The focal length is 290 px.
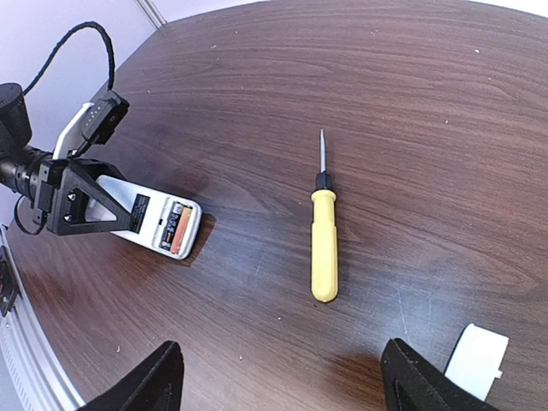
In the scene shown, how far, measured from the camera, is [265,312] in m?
0.206

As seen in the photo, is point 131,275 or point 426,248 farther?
point 131,275

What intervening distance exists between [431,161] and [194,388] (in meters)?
0.266

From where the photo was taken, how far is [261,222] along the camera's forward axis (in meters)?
0.246

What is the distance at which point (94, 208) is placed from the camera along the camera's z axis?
0.248 metres

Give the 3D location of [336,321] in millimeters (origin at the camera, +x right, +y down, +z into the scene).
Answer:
(40, 81, 186)

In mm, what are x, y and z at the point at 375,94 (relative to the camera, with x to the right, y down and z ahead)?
(100, -112, 273)

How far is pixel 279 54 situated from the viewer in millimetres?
368

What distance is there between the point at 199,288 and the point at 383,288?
148 mm

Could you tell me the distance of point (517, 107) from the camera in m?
0.208

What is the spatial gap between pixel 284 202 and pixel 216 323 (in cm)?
11.5

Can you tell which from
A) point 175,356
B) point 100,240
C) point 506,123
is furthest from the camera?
point 100,240

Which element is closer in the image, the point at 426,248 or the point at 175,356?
the point at 175,356

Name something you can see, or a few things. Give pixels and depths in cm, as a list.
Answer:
- small white cover (476,360): 13.5 cm
- batteries (177,228): 25.0 cm

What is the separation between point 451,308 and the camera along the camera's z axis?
16.1cm

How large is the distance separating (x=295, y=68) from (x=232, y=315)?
29.2cm

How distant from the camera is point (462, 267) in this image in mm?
171

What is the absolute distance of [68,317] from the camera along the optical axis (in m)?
0.274
